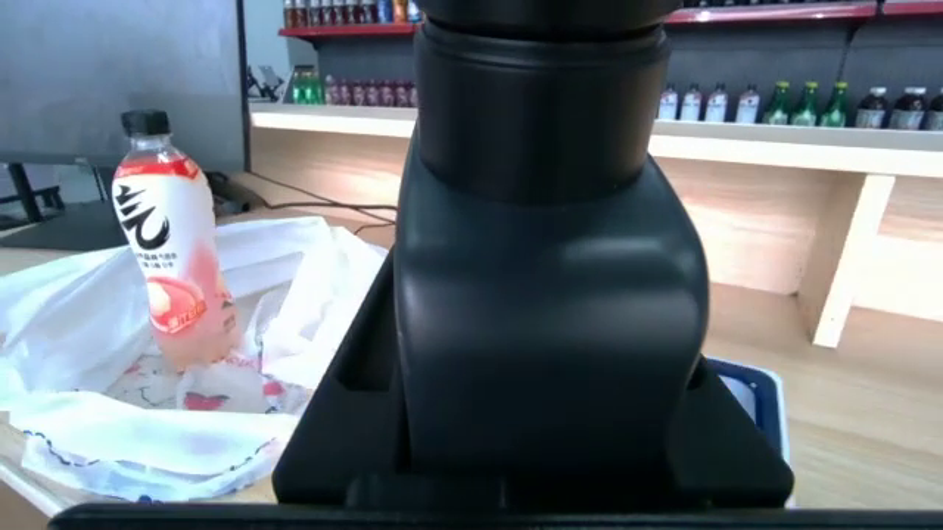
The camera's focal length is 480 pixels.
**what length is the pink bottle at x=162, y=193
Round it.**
About 8 inches

